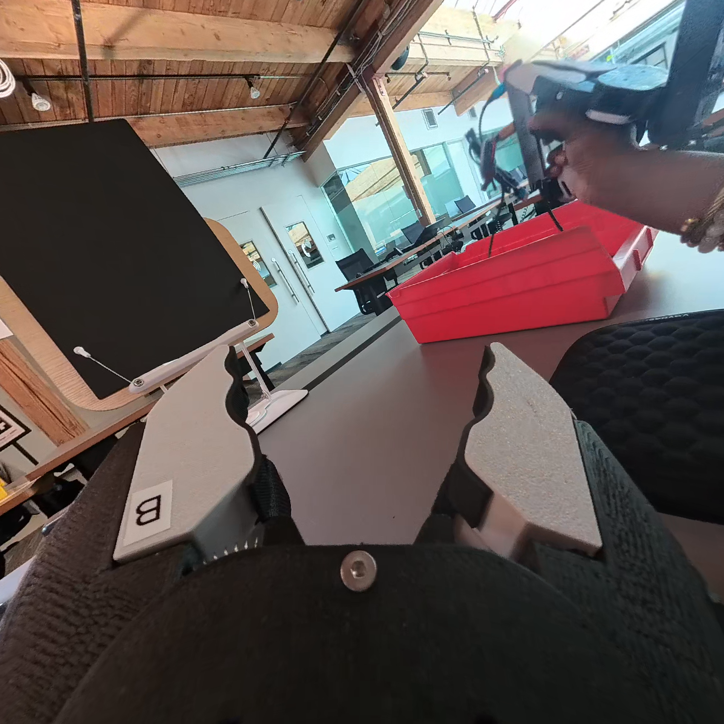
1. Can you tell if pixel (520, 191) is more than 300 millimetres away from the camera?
yes
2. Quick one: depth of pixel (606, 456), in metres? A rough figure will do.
Depth: 0.07 metres.
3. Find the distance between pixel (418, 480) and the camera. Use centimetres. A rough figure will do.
Depth: 24 centimetres.
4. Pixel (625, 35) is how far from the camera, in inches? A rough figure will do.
170 inches from the camera.
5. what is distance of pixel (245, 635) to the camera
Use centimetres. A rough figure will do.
Estimated at 4 centimetres.
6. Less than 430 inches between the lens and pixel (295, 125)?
yes
